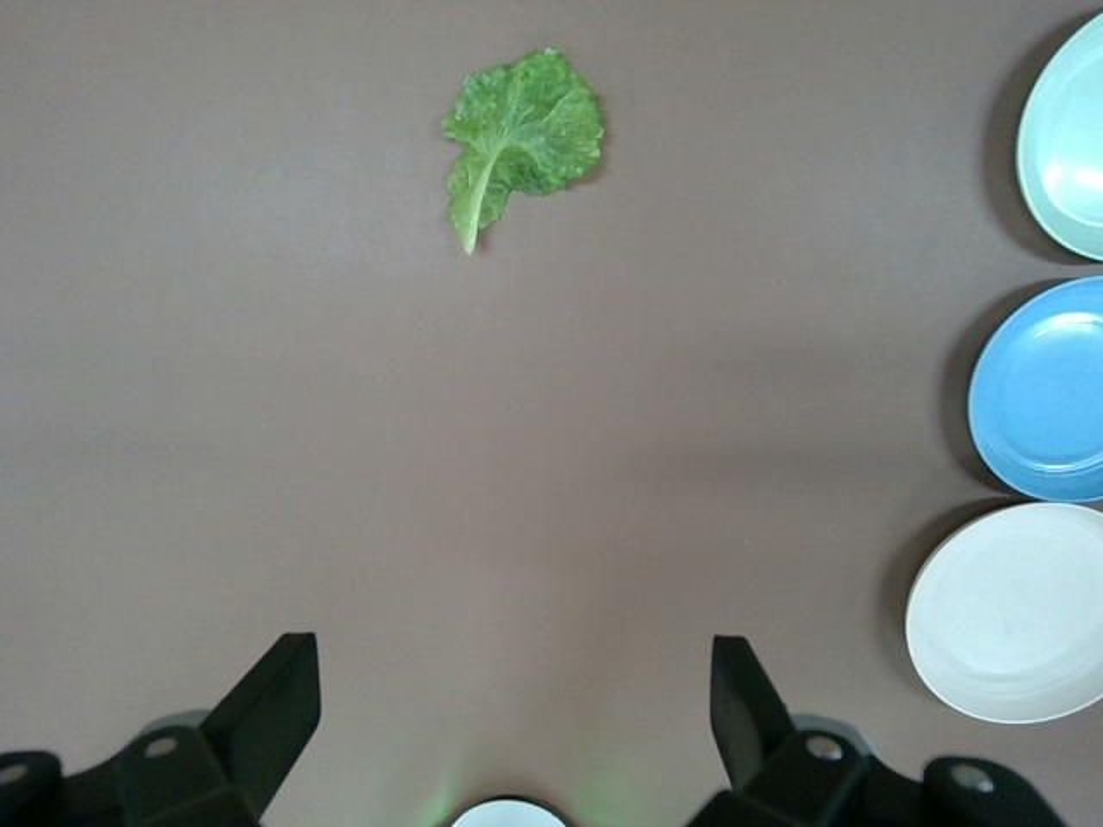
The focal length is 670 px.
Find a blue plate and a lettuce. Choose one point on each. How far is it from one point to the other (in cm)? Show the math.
Blue plate: at (1036, 391), depth ≈ 58.1 cm
Lettuce: at (526, 116), depth ≈ 54.4 cm
Gap in the image plane ≈ 49.9 cm
Depth gap = 58.1 − 54.4 = 3.7 cm
Total distance = √(gap in the image plane² + depth gap²) = √(49.9² + 3.7²) = 50.0 cm
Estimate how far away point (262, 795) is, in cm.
12.2
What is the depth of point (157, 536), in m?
0.659
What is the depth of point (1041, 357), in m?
0.574
